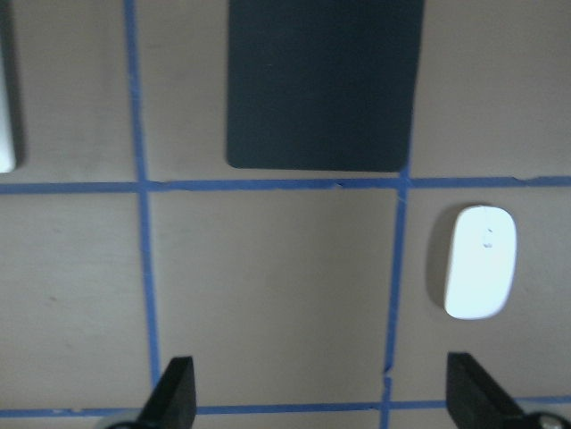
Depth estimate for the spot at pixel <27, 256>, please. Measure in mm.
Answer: 389 millimeters from the camera.
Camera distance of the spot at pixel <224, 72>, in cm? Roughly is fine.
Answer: The spot at pixel <224, 72> sits about 35 centimeters away.
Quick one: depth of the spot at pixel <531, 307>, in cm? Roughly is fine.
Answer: It's about 42 centimeters away.
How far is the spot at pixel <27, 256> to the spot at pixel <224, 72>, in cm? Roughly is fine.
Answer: About 25 centimeters, straight-line.
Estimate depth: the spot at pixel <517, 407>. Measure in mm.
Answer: 111 millimeters from the camera.
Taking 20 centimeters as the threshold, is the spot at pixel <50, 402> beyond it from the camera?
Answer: yes
